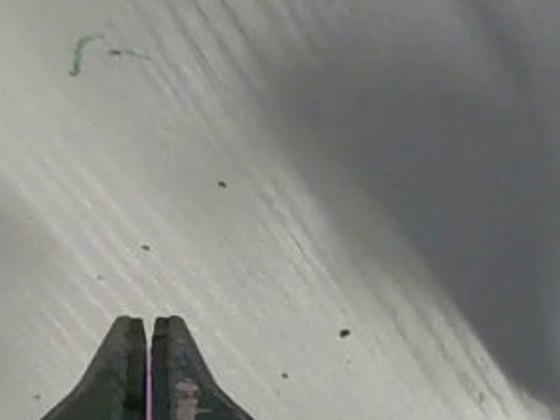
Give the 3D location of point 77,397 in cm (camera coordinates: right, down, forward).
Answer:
(-2.6, 2.4, 10.5)

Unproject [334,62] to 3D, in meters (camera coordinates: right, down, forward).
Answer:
(0.011, -0.034, 0.201)

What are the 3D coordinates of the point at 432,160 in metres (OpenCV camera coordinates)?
(0.036, -0.012, 0.215)

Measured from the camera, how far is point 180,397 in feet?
0.345

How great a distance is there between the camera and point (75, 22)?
0.596ft

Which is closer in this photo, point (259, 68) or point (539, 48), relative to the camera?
point (259, 68)

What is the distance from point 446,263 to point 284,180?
0.159 feet

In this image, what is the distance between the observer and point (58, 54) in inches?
7.16

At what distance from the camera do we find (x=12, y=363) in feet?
0.632

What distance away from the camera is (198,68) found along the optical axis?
19.2 cm

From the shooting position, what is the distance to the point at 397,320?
0.221 metres

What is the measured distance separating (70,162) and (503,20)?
0.355ft

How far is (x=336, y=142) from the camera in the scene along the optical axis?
20.6 cm

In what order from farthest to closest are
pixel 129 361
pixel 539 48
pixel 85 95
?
pixel 539 48, pixel 85 95, pixel 129 361

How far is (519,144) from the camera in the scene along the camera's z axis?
22.1 centimetres

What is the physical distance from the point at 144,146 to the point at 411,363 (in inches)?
3.53

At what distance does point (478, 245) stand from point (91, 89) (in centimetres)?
10.4

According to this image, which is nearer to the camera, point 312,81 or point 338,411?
point 312,81

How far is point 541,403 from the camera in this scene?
240mm

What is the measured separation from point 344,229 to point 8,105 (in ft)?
0.278

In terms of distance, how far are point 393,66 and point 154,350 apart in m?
0.105

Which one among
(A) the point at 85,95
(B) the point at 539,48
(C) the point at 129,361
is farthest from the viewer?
(B) the point at 539,48
